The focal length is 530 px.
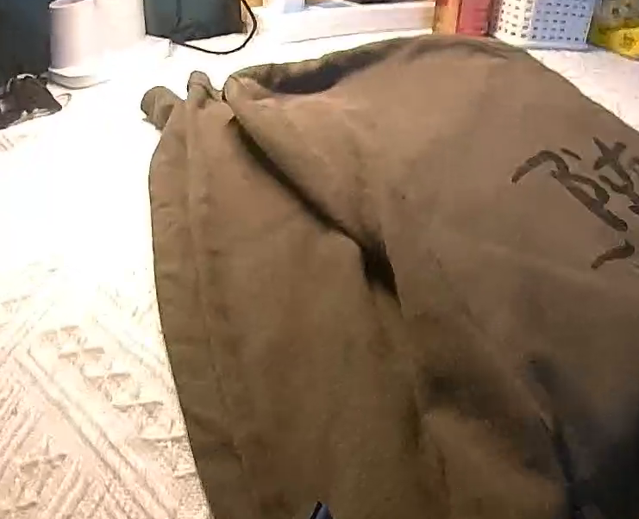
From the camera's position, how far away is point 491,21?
0.486m

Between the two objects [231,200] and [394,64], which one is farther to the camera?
[394,64]

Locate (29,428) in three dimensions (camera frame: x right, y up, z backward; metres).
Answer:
(-0.098, -0.047, -0.150)

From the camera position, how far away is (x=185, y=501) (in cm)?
12.9

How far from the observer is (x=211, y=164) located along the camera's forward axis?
0.769ft

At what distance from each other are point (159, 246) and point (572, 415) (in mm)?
162

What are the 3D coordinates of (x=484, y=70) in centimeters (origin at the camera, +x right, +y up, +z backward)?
(9.6, 12.4, -31.4)

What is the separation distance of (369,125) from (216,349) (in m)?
0.137

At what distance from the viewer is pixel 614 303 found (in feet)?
0.497

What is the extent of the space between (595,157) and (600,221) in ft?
0.198

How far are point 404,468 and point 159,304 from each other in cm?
10.8

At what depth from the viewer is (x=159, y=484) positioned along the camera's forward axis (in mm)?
134

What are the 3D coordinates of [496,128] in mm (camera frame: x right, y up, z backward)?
(85, 69, -254)

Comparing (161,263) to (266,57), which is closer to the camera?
(161,263)

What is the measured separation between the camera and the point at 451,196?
0.672 feet

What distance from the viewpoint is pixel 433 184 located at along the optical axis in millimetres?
211

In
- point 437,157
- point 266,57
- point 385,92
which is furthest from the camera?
point 266,57

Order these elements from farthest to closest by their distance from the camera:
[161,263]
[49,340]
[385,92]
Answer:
[385,92] > [161,263] > [49,340]

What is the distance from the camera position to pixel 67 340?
0.585 feet

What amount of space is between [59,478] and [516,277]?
155mm

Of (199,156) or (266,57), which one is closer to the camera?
(199,156)

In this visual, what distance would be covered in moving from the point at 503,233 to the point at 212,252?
0.105 meters

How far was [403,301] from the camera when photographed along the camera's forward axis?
14.6cm
